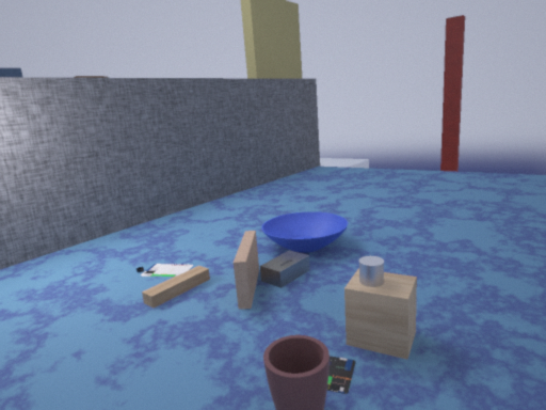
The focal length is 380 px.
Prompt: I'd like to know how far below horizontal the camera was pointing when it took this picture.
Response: 15 degrees

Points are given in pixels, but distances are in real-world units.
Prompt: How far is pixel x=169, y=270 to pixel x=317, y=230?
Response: 32.5 centimetres

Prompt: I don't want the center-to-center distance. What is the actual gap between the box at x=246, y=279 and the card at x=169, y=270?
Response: 11.9 centimetres

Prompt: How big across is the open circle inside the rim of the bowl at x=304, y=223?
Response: 17.3 centimetres

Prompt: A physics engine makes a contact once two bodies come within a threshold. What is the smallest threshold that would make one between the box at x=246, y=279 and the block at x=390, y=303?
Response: 15.7 centimetres

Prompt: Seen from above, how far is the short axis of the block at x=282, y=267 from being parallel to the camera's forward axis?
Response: 49 degrees

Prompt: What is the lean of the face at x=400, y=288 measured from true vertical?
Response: 90 degrees

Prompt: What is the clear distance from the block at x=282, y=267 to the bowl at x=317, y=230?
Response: 1.6 centimetres

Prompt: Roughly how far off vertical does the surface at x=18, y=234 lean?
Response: 0 degrees

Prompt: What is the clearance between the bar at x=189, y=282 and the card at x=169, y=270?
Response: 2.8 centimetres

